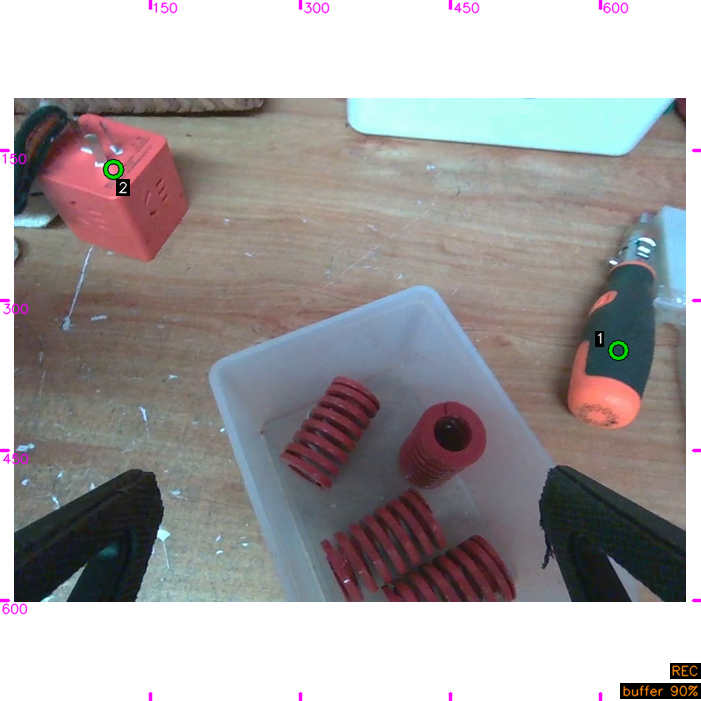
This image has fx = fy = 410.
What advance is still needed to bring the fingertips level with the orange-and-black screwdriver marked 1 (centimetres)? 12.9 centimeters.
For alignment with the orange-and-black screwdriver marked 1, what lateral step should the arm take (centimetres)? Right: 14.6 centimeters.
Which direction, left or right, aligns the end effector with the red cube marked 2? Left.
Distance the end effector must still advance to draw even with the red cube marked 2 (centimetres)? 18.8 centimeters.
